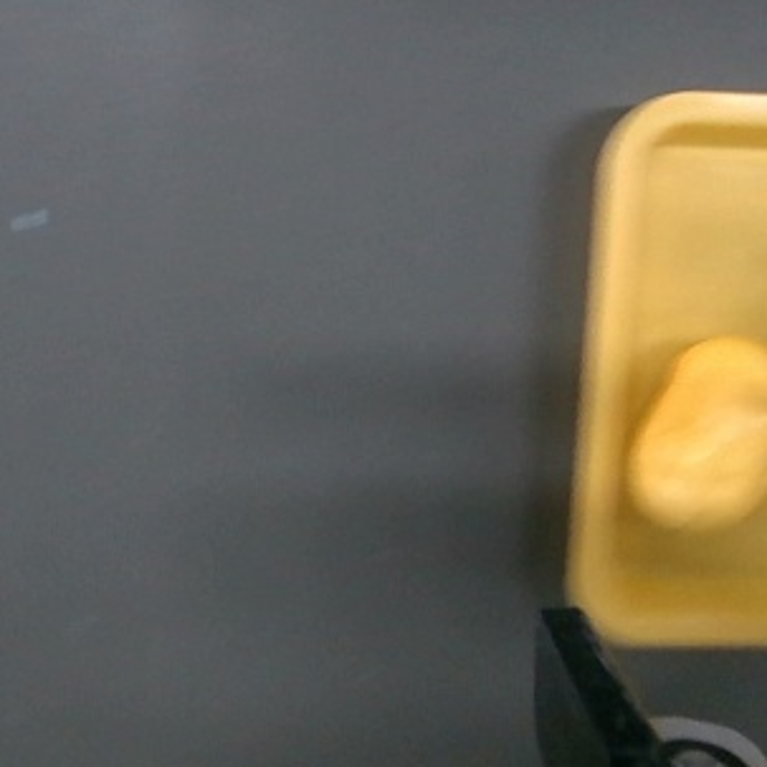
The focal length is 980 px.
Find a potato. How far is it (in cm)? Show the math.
Position in the image: (725, 421)
Opposite edges: (674, 528), (765, 345)
Size in the image = sqrt((765 - 674)^2 + (528 - 345)^2) = 204 px
Actual size: about 9.4 cm
Distance from the camera = focal length * actual size / size in the image = 980 * 9.4 / 204 = 45.2 cm
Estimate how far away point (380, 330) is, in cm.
47.1
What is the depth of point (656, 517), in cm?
45.8
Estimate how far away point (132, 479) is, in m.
0.476
